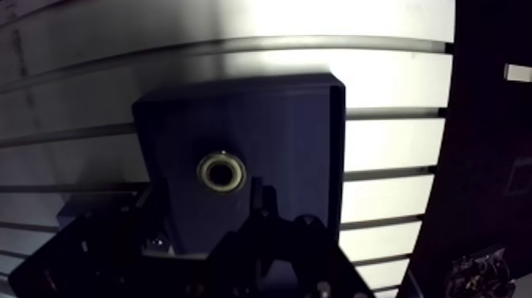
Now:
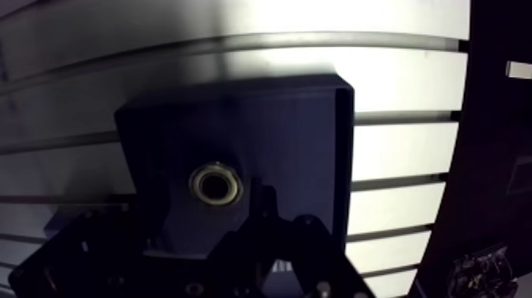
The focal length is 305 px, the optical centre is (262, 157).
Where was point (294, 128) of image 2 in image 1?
[291, 122]
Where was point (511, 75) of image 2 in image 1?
[509, 78]
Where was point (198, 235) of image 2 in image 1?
[202, 221]
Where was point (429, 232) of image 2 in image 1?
[420, 223]
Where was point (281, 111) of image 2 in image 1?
[280, 106]
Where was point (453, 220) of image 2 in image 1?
[451, 221]
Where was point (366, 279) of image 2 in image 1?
[358, 268]
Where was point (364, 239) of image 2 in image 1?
[356, 228]
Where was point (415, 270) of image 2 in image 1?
[407, 260]
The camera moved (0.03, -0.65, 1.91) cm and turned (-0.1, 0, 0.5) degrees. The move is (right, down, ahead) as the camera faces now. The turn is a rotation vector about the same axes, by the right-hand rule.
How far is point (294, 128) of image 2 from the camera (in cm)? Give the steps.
Match in image 1: (291, 122)
Lens distortion: small
Corrected for the turn = (291, 122) rotated by (0.1, 0, -0.5) degrees = (291, 121)
Disparity in y = 121 - 128 = -7 px, too small to triangulate
Depth ≈ 17.6 cm
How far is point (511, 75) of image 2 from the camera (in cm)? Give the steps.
Match in image 1: (509, 78)
Lens distortion: too large to triangulate
Depth ≈ 106.6 cm
